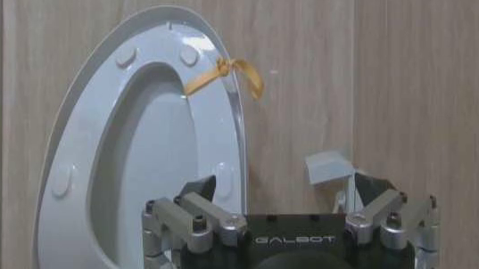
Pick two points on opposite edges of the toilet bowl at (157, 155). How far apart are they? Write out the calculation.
Physical size ≈ 38.0 cm
Opposite edges: (46, 155), (244, 155)
Size in the image = 244 - 46 = 198 px
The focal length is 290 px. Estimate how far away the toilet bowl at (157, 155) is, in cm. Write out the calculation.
Depth = focal length * physical size / size in the image = 290 * 38.0 / 198 = 55.7 cm
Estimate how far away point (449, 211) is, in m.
0.368
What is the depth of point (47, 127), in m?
0.813
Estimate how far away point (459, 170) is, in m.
0.348
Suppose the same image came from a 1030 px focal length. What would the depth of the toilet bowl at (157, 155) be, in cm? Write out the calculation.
Depth = focal length * physical size / size in the image = 1030 * 38.0 / 198 = 197.7 cm
